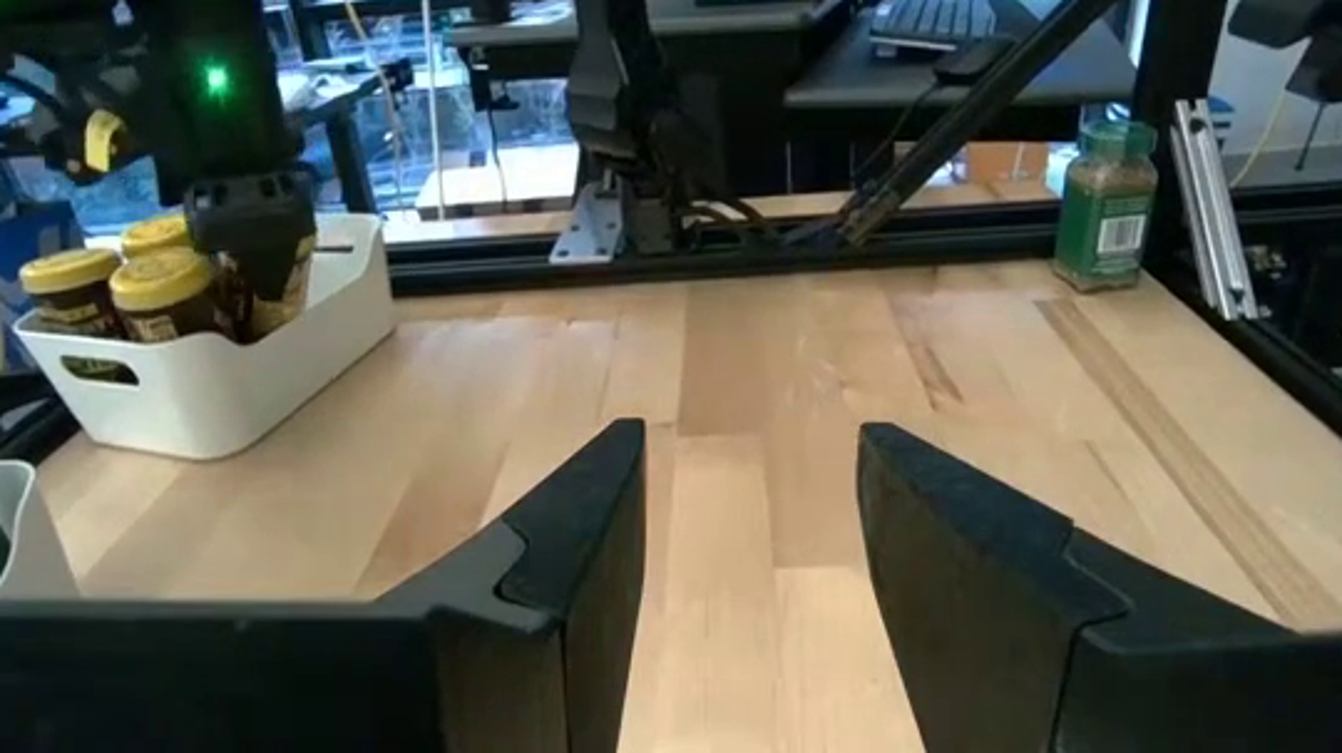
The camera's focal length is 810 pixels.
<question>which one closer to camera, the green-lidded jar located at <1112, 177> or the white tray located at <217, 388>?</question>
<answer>white tray</answer>
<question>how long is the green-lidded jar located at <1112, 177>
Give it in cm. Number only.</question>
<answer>10.9</answer>
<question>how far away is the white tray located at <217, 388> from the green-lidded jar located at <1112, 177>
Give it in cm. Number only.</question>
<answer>55.5</answer>
